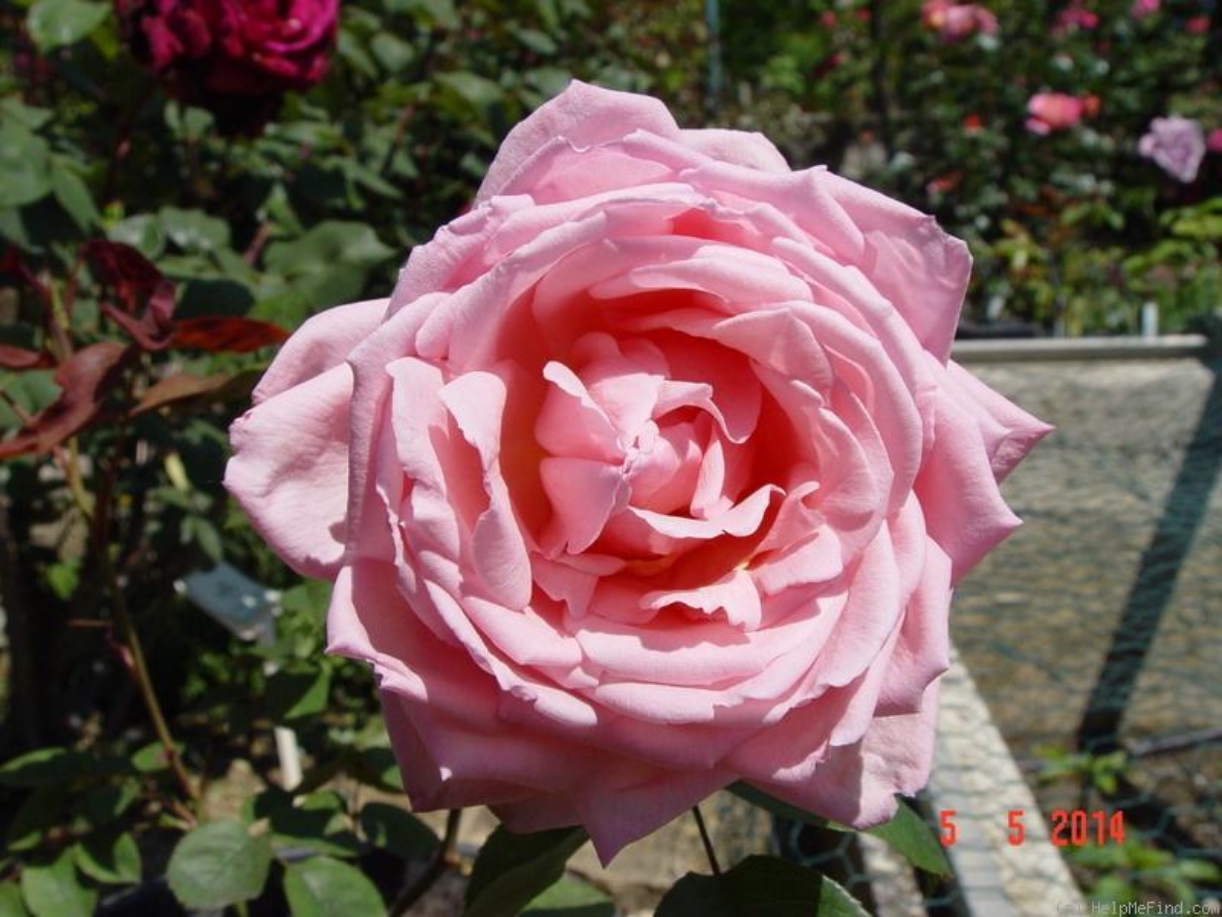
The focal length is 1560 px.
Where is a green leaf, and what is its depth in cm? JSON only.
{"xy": [889, 832], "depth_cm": 27.9}
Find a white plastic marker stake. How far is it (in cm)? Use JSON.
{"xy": [246, 625], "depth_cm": 46.8}
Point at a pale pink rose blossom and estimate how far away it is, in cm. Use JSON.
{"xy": [642, 482], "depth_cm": 23.5}
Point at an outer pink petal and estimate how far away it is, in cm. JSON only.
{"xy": [972, 469], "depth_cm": 23.4}
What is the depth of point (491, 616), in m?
0.224
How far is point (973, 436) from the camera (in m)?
0.235
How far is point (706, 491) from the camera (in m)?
0.240
